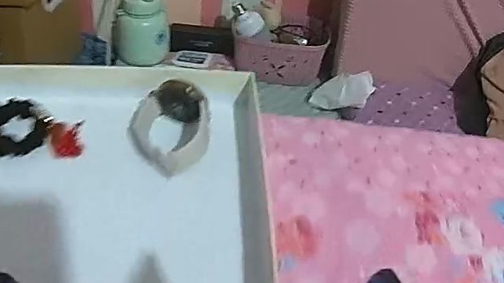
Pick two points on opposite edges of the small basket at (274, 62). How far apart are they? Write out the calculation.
True size ≈ 18.3 cm
Edge pixels: (235, 51), (325, 51)
Size in the image = 325 - 235 = 90 px
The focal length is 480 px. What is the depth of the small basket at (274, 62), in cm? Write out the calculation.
Distance from the camera = focal length × true size / size in the image = 480 × 18.3 / 90 = 97.6 cm
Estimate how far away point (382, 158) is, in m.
0.373
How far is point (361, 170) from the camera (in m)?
0.362
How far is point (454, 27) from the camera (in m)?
0.828
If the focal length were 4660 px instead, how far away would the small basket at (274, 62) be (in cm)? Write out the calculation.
Distance from the camera = focal length × true size / size in the image = 4660 × 18.3 / 90 = 947.5 cm
